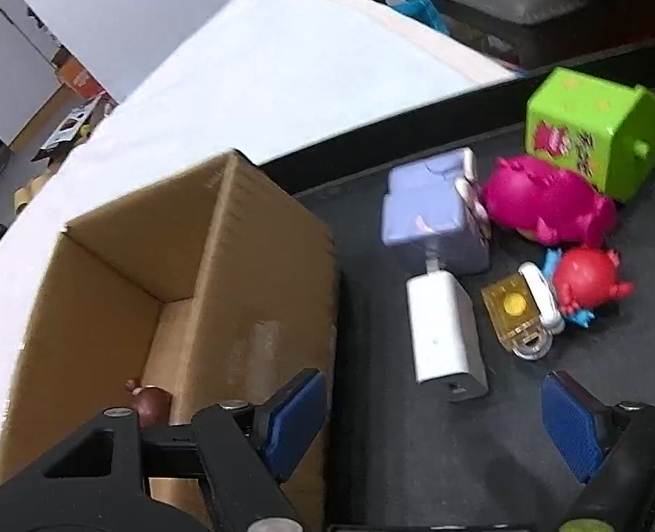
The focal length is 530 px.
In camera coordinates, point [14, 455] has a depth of 23.9 centimeters.
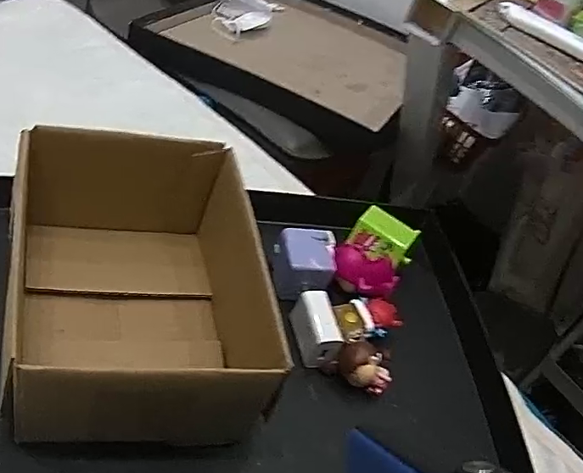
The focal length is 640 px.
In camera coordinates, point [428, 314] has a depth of 56.3 centimeters.
